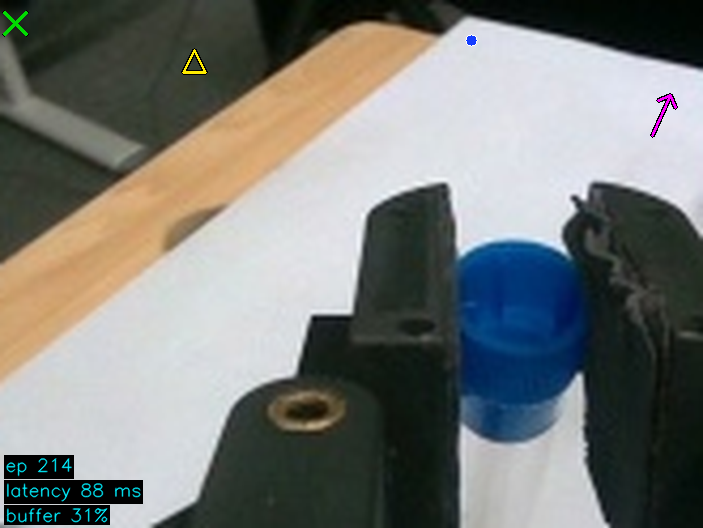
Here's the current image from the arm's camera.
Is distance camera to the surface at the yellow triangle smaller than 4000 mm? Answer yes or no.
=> yes
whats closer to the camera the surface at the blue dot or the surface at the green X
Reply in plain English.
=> Looks like the surface at the blue dot.
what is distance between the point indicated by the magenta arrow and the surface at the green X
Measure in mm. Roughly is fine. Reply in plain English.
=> They're about 1957 mm apart.
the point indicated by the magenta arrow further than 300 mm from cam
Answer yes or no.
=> yes
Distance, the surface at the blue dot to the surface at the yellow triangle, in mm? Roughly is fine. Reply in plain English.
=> approx 1397 mm
